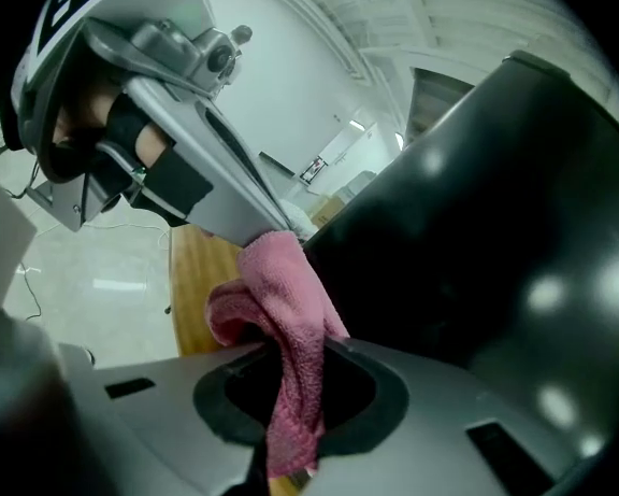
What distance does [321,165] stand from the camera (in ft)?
12.309

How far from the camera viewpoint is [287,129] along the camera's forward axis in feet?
8.911

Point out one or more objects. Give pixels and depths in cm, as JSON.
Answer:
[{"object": "cloth", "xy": [284, 294], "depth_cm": 9.1}]

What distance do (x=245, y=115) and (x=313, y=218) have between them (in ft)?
7.118

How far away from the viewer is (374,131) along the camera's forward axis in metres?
3.037

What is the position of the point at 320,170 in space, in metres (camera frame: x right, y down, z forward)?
(0.280, -1.861, 3.700)

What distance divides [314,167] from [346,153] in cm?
84.4

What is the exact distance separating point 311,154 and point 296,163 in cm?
38.8

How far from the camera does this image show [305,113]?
8.484 ft

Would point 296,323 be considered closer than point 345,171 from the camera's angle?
Yes

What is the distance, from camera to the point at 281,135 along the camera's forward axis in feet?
9.035

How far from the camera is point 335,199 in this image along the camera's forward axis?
6.478 feet

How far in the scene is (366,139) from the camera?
3.144 metres

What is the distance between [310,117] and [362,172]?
5.323ft

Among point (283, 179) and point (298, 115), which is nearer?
point (298, 115)

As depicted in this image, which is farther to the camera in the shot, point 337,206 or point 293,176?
point 293,176

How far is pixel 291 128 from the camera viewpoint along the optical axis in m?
2.731

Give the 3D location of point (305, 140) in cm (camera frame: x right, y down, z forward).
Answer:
(-6.1, -223.4, 303.3)
